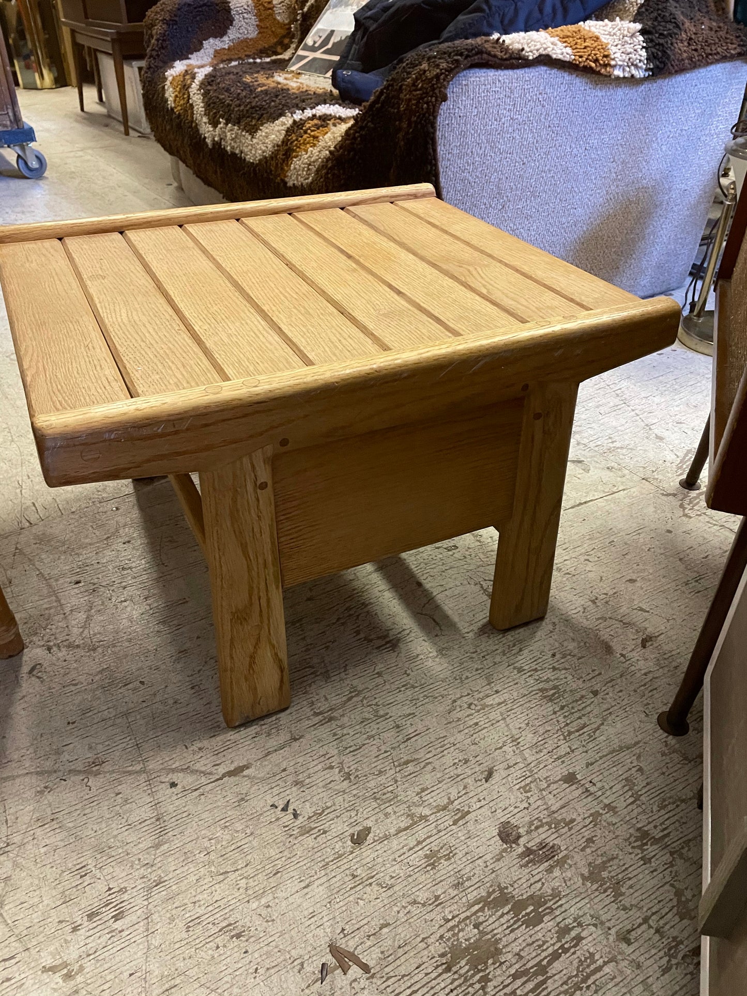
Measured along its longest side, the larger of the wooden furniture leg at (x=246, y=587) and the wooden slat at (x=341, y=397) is the wooden slat.
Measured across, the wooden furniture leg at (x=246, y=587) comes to 7.3 cm.
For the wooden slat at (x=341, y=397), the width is 6.6 cm.
